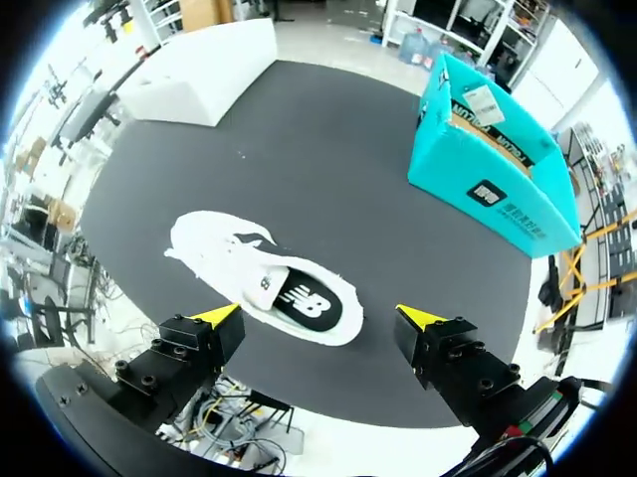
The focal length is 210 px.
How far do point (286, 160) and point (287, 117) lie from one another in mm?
110

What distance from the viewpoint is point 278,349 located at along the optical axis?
0.269 m

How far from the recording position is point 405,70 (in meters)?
0.476

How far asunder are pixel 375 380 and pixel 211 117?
0.562 m

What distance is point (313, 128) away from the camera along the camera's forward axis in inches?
14.44

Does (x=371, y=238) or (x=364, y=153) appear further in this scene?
(x=364, y=153)

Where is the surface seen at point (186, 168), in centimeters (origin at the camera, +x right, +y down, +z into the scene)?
(-26.2, -12.9, 34.4)

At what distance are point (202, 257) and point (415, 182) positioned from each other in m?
0.343

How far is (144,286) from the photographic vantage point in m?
0.283

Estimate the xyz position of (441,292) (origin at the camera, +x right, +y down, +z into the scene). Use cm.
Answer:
(19.9, 9.6, 29.2)

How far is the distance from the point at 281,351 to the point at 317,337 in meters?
0.109

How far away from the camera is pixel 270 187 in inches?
13.08

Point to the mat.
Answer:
[328,169]

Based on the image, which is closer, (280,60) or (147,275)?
(147,275)

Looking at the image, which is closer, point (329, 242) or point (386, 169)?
point (329, 242)

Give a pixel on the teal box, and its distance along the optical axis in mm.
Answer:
[488,160], 201 mm

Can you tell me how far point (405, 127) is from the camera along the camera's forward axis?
37.8cm

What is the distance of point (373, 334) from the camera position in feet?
0.905

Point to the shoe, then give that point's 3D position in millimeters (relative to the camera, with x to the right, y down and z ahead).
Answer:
(264, 279), at (-58, 49, 216)

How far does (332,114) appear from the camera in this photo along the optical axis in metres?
0.378

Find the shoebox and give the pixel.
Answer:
[200, 70]
